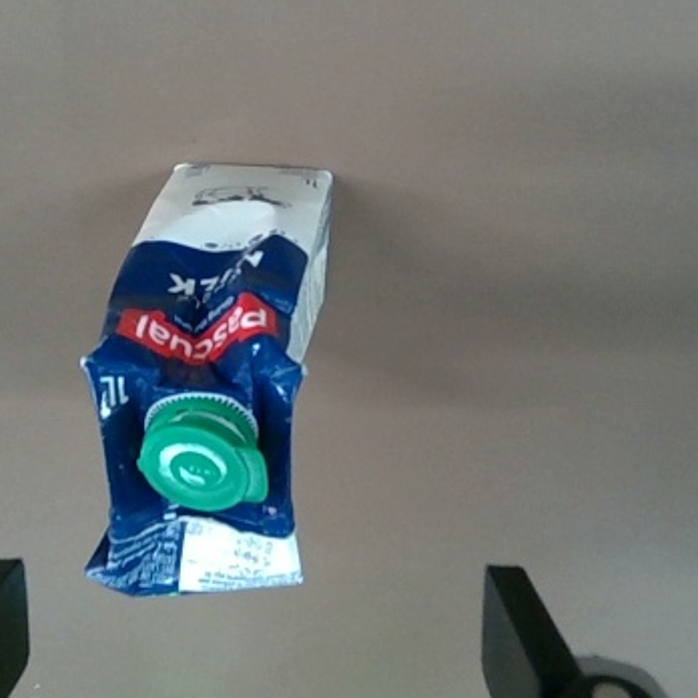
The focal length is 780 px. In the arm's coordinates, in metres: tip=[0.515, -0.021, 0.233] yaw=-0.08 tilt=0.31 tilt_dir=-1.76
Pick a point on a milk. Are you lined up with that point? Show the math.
Milk: at (205, 422)
Going straight down, the gripper lands at: (277, 446)
Offset right in the image ≈ -0.018 m
Offset up in the image ≈ 0.012 m
Image right, in the arm's axes = (cos(yaw), sin(yaw)) = (cos(-0.08), sin(-0.08)) = (0.997, -0.080)
Image up, in the arm's axes = (-sin(yaw), cos(yaw)) = (0.080, 0.997)
Move = offset right × image right + offset up × image up = -0.018 × (0.997, -0.080) + 0.012 × (0.080, 0.997) = (-0.017, 0.013) m
Goal = tip + move = (0.515, -0.021) + (-0.017, 0.013) = (0.498, -0.008) m
Distance to move = √((-0.017)² + 0.013²) = 0.021 m
Lined up (within 0.02 m)? 0.021 ≥ 0.02, so no
